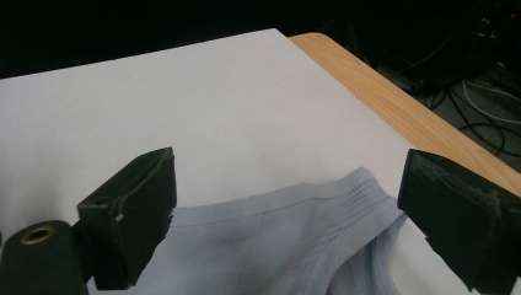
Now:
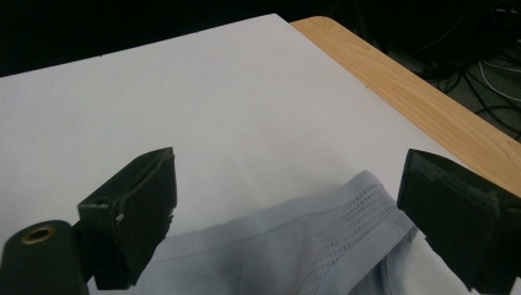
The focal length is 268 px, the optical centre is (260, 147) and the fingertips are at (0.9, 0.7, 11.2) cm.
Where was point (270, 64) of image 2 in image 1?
[270, 74]
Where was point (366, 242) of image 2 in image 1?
[359, 226]
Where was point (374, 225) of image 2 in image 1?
[366, 212]
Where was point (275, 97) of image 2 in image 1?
[274, 103]
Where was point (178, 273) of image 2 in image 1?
[193, 239]
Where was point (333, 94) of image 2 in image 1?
[326, 102]
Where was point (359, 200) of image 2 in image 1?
[355, 192]
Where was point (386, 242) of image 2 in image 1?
[376, 227]
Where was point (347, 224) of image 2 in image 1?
[343, 210]
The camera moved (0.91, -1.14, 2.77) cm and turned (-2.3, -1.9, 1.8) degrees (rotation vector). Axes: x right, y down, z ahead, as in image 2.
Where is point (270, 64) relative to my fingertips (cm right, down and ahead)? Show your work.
In image 1: (270, 74)
Lens distortion: small
Corrected for the turn = (270, 74) rotated by (2.3, 1.9, -1.8) degrees = (277, 62)
Parallax in x = 277 − 270 = 7 px, too small to triangulate
Depth ≈ 32.3 cm
Right of the camera = (x − centre x) × depth / focal length = (270 − 260) × 32.3 / 268 = 1.2 cm
Down from the camera = (y − centre y) × depth / focal length = (64 − 147) × 32.3 / 268 = -10.0 cm
From the fingertips = (right, down, depth) − fingertips = (1.2, -10.0, 32.3) − (0.9, 0.7, 11.2) = (0.3, -10.7, 21.1) cm
Between the fingers? no
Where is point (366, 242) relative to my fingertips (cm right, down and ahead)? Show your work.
In image 1: (359, 226)
Lens distortion: small
Corrected for the turn = (359, 226) rotated by (2.3, 1.9, -1.8) degrees = (370, 212)
Parallax in y = 212 − 242 = -30 px
Pixels from centre = 212 − 147 = 65 px
Depth = (focal length × move down − pixels from centre × move ahead) / parallax = (268 × (-1.14) − 65 × 2.77) / (-30) = (-305.52 − 180.05) / (-30) = -485.57 / (-30) = 16.2 cm
Right of the camera = (x − centre x) × depth / focal length = (366 − 260) × 16.2 / 268 = 6.4 cm
Down from the camera = (y − centre y) × depth / focal length = (242 − 147) × 16.2 / 268 = 5.7 cm
From the fingertips = (right, down, depth) − fingertips = (6.4, 5.7, 16.2) − (0.9, 0.7, 11.2) = (5.5, 5.0, 5.0) cm
Between the fingers? no
